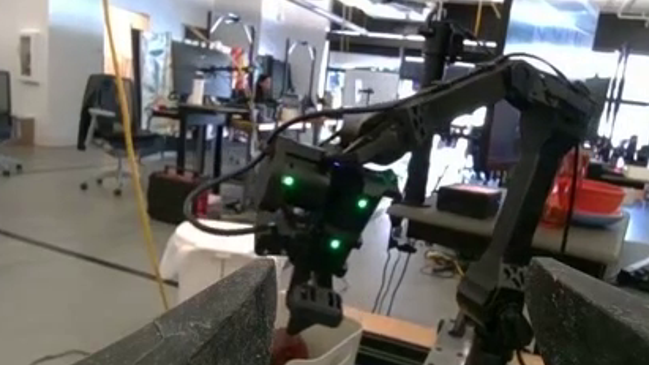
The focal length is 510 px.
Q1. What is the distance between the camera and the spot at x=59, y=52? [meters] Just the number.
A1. 5.89

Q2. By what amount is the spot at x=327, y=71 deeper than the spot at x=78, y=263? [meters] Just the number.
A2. 2.35

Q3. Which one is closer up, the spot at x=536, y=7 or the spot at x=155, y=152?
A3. spot at x=536, y=7

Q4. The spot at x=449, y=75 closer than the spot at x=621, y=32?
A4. Yes.

